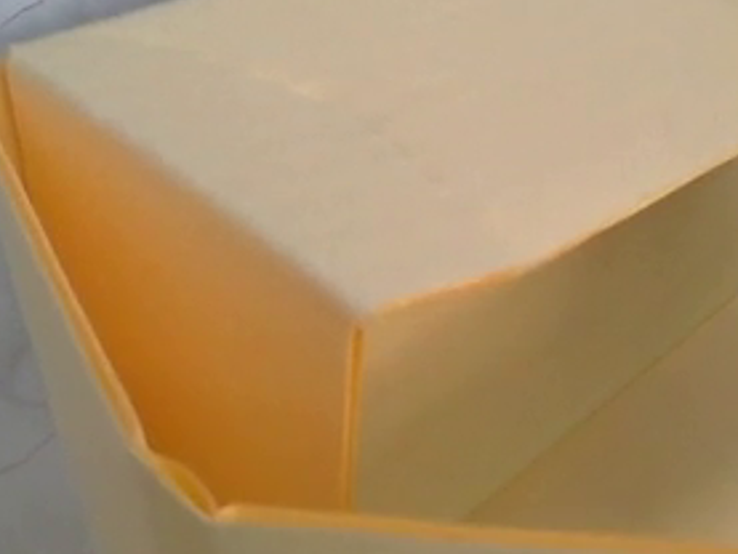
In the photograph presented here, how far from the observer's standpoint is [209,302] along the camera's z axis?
0.076 m

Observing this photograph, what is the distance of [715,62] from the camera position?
3.70 inches

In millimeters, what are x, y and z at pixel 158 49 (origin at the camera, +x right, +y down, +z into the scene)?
(-15, -17, 83)

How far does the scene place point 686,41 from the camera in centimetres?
9.5

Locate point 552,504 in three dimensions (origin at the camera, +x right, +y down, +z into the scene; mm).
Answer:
(34, 42, 186)

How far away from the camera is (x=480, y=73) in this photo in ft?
0.284

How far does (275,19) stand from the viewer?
0.285ft

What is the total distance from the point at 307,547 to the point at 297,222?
2.5 centimetres

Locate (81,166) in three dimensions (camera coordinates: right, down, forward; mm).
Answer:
(-20, -8, 79)

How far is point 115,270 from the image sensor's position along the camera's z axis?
8.1cm

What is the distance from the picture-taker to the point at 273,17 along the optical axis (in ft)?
0.286

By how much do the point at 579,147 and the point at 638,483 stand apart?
129mm

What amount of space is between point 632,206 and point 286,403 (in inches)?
1.17

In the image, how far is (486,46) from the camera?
0.089 m

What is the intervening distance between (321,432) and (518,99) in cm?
3.1

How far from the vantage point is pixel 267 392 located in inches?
3.00

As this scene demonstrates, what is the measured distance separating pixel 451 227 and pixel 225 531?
0.095 ft
